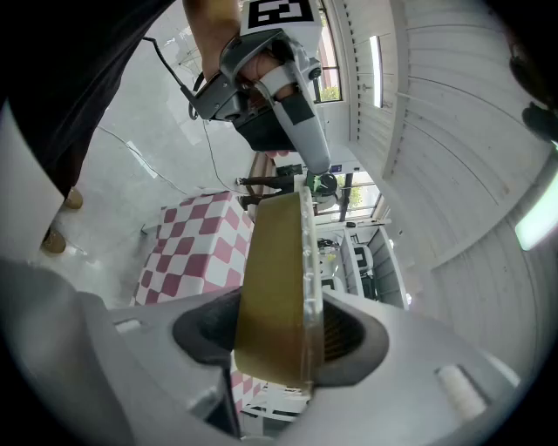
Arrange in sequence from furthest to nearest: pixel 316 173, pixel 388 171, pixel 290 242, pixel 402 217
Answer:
pixel 388 171 → pixel 402 217 → pixel 316 173 → pixel 290 242

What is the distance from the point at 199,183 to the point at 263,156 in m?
3.004

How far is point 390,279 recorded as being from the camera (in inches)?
49.12

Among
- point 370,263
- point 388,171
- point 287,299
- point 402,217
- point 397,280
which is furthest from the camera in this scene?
point 388,171

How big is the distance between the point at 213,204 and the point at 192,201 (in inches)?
5.63

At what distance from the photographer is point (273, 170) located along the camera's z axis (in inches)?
173.96

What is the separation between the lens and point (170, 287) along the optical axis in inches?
12.31

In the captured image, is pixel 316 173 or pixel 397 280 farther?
pixel 397 280

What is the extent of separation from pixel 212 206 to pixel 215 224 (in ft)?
0.317

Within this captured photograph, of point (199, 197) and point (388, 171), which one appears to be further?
point (388, 171)

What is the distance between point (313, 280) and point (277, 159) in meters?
4.920

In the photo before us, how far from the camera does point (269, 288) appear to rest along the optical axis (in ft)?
0.287

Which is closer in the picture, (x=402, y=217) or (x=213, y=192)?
(x=213, y=192)

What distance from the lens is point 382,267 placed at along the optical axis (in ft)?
4.767

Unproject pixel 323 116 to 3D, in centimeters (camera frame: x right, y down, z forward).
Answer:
(144.3, -340.7, 355.4)

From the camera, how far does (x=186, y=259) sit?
361 millimetres

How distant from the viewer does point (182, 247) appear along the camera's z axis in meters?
0.394

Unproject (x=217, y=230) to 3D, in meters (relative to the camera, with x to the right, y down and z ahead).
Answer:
(-0.205, 0.035, 0.407)

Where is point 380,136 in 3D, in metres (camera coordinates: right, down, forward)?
(2.610, -2.170, 2.580)

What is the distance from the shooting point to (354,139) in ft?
13.058

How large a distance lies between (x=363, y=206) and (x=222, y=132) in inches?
245.54

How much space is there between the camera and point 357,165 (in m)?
4.723

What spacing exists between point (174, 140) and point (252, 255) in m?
1.652
